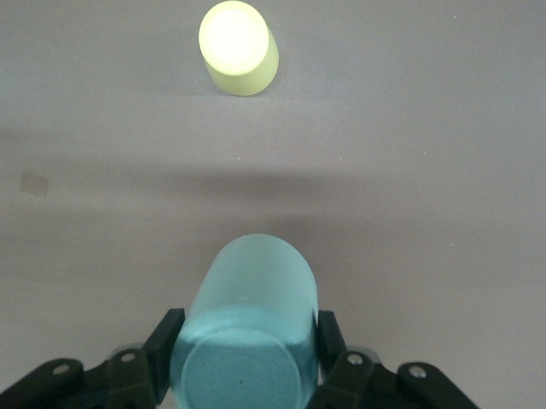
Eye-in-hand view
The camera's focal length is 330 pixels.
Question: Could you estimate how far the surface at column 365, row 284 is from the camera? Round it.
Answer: About 40 centimetres

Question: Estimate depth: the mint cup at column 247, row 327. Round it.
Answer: About 12 centimetres

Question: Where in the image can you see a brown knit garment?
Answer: The camera can't see the brown knit garment from here.

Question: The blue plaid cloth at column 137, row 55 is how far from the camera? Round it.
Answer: I can't tell, because I don't see any blue plaid cloth.

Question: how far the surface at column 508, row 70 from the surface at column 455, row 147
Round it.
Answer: About 9 centimetres

